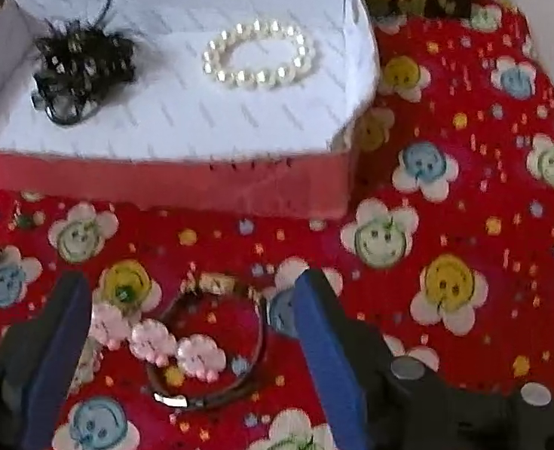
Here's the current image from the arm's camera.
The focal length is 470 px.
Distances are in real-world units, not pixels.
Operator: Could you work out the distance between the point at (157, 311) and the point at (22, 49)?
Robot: 10.8 inches
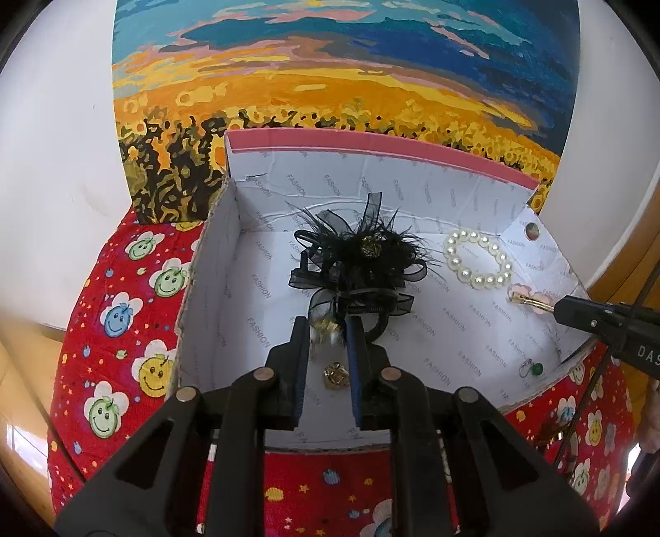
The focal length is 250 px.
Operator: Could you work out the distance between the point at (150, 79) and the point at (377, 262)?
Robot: 8.7 inches
